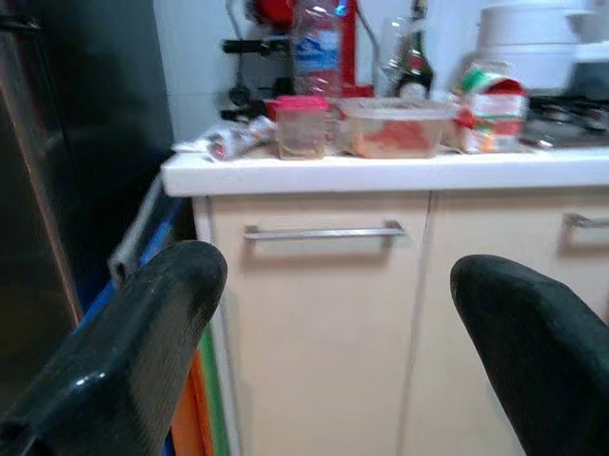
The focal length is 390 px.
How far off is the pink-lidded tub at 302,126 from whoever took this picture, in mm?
Approx. 458 millimetres
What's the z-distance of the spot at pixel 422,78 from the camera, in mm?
Approx. 832 millimetres
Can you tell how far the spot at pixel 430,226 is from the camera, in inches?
Approx. 20.3 inches
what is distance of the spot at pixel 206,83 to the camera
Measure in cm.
Approx. 87.5 centimetres
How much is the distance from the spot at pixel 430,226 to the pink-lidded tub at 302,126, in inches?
Approx. 8.5 inches
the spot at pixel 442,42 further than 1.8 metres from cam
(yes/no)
No
